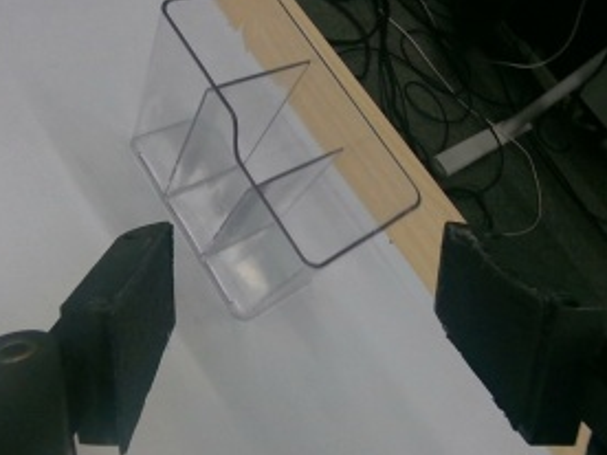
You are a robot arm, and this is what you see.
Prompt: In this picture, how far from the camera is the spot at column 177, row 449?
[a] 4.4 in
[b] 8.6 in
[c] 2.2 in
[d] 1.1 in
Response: [b]

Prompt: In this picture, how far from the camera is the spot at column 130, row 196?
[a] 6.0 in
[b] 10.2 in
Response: [b]

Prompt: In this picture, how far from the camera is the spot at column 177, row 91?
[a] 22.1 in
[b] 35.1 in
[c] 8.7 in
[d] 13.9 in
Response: [c]

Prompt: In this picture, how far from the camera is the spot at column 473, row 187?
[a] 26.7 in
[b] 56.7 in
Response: [b]

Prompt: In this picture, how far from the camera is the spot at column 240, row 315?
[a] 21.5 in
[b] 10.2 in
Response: [b]

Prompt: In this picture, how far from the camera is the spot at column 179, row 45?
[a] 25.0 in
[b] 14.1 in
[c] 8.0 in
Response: [c]

